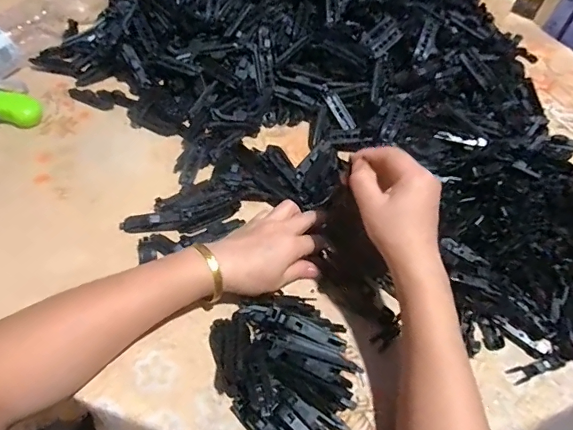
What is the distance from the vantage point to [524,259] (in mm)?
444

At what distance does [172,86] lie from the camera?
57.9cm

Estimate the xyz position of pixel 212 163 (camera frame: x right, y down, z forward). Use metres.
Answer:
(-0.092, -0.064, 0.518)

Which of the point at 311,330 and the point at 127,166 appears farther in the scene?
the point at 127,166

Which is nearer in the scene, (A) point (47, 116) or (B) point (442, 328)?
(B) point (442, 328)

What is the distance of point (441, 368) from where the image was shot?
0.311 metres

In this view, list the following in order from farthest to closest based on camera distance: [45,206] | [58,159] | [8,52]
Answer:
[8,52] → [58,159] → [45,206]

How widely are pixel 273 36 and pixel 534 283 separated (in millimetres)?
453

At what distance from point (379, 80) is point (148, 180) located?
33.4cm

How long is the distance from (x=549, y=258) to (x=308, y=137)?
0.314m

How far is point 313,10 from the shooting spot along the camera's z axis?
0.602 m

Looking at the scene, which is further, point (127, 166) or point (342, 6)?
point (342, 6)

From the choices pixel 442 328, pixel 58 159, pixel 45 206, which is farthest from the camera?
pixel 58 159

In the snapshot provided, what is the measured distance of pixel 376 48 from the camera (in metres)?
0.587

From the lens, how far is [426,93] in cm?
58.0

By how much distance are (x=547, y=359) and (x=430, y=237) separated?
19.5 centimetres

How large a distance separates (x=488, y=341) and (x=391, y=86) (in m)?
0.345

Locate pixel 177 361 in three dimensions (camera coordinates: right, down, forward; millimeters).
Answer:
(-97, 130, 373)

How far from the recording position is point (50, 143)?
518 millimetres

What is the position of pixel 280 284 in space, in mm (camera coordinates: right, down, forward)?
(-7, 67, 410)

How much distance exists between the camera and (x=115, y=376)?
0.358 meters

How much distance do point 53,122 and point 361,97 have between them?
1.355ft

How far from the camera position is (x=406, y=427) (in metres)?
0.320
